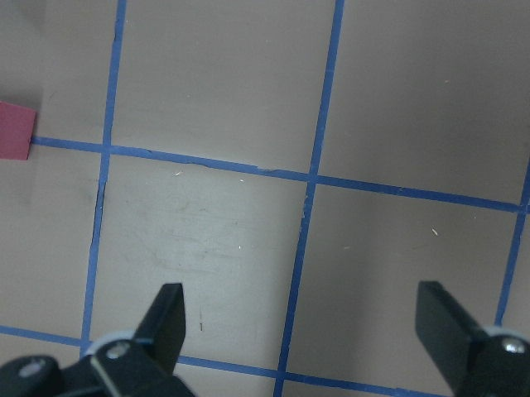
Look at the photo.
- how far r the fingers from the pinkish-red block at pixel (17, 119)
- Approximately 40.5 centimeters.
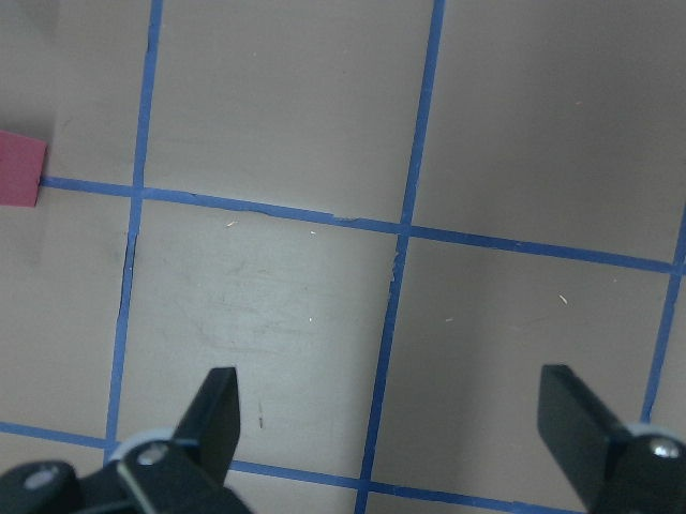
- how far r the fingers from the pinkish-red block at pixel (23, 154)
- Approximately 40.5 centimeters.
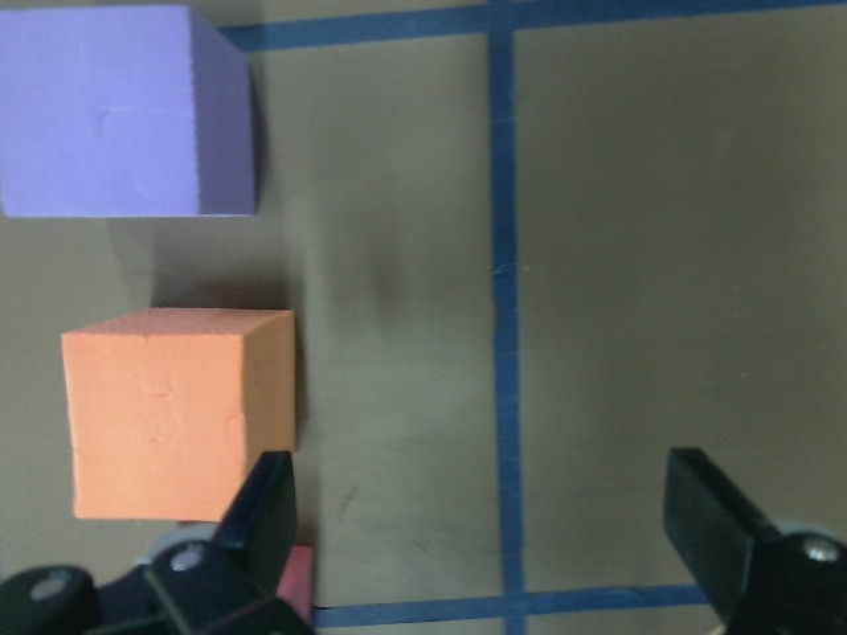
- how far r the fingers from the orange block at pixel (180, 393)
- Approximately 9.8 centimeters.
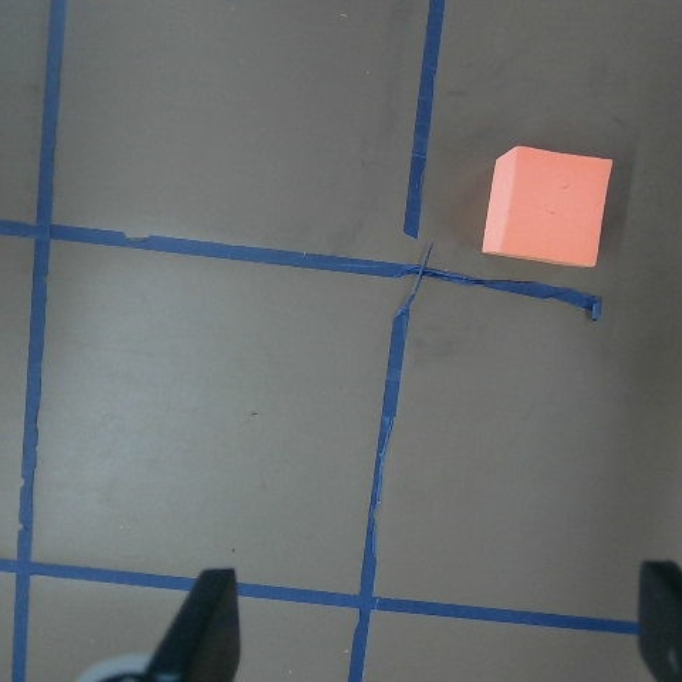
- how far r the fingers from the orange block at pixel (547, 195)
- Approximately 28.0 centimeters.
